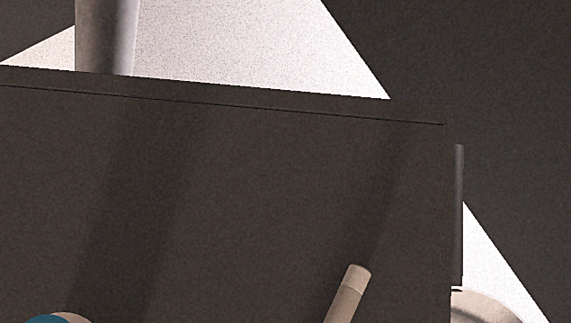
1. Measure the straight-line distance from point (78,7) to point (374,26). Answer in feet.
4.3
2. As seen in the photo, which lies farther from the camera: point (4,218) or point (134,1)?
point (134,1)
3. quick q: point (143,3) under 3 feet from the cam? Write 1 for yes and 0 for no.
0
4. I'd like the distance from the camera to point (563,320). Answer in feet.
5.9
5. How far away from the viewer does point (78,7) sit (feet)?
2.6
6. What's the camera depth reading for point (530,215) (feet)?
6.2
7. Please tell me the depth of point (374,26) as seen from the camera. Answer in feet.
6.7
